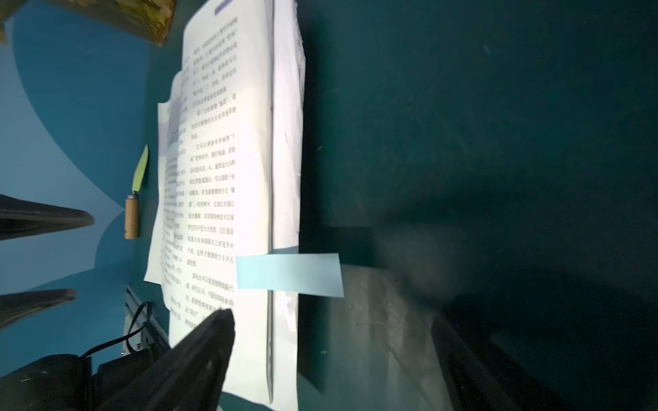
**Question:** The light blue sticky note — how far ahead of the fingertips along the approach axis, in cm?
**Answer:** Still 2.5 cm.

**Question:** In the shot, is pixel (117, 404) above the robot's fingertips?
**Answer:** No.

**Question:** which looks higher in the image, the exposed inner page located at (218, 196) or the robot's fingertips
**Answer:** The exposed inner page located at (218, 196) is higher in the image.

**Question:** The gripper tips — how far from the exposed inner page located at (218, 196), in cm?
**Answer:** Close to 12.1 cm.

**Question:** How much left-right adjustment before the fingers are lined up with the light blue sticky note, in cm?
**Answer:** Roughly 1.6 cm left.

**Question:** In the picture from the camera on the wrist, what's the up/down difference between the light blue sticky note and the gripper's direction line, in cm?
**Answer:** Roughly 0.4 cm up.

